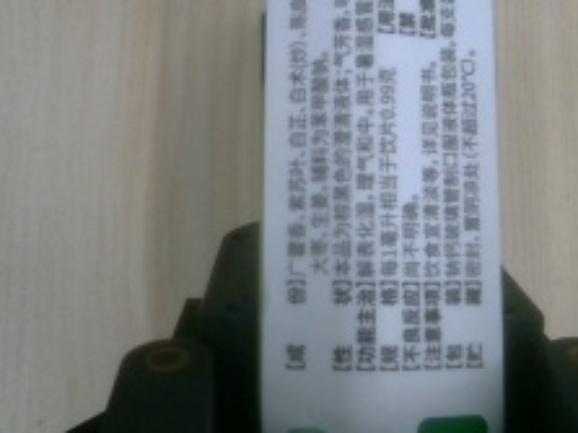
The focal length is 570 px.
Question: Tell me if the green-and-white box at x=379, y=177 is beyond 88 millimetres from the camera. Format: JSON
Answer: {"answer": false}

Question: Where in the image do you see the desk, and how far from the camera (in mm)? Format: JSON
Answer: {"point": [120, 112], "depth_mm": 159}

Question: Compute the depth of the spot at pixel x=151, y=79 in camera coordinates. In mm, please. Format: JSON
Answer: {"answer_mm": 160}

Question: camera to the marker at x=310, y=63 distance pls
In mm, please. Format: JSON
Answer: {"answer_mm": null}

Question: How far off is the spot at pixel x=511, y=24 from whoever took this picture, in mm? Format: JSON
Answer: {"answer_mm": 168}

